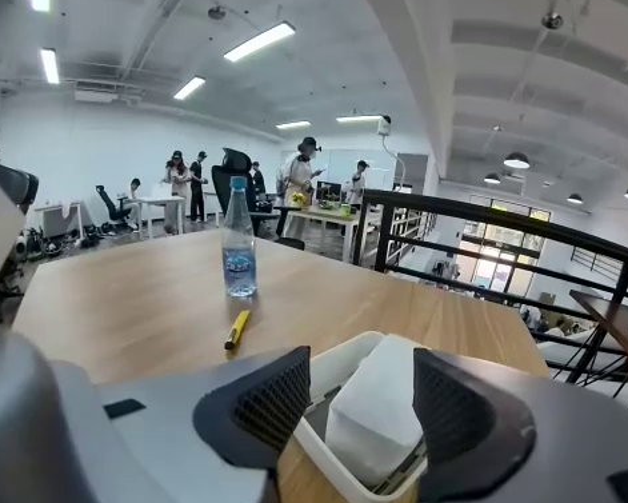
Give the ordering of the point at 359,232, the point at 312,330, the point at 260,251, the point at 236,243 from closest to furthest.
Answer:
the point at 312,330 < the point at 236,243 < the point at 260,251 < the point at 359,232

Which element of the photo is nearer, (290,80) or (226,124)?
(290,80)

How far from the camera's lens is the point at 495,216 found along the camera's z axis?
0.677 m

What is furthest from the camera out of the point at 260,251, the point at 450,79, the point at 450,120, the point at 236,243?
the point at 450,120

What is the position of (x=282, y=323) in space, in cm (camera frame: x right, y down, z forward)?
(-5.6, 11.9, 32.9)

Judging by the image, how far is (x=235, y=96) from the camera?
15.800 ft

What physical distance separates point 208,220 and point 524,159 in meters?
7.033

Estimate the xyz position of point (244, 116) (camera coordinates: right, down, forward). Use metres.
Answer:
(-2.147, -3.864, 5.283)

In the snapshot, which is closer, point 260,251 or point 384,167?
point 260,251

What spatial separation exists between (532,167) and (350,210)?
6.252m

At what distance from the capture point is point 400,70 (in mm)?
2911

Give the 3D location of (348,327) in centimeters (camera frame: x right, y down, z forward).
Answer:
(5.5, 12.8, 32.1)

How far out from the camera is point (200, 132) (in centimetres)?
476.5

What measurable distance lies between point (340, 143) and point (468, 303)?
6.037 m

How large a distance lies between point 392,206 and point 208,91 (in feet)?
19.494

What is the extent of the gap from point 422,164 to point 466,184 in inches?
70.42

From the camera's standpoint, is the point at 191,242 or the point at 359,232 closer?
the point at 191,242

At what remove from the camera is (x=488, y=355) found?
230mm

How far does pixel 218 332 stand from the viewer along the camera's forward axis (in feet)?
0.965

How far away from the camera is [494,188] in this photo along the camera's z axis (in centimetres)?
444.9

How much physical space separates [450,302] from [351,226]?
1477mm

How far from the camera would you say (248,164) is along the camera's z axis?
1616 millimetres

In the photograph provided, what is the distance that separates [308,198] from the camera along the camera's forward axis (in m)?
2.610
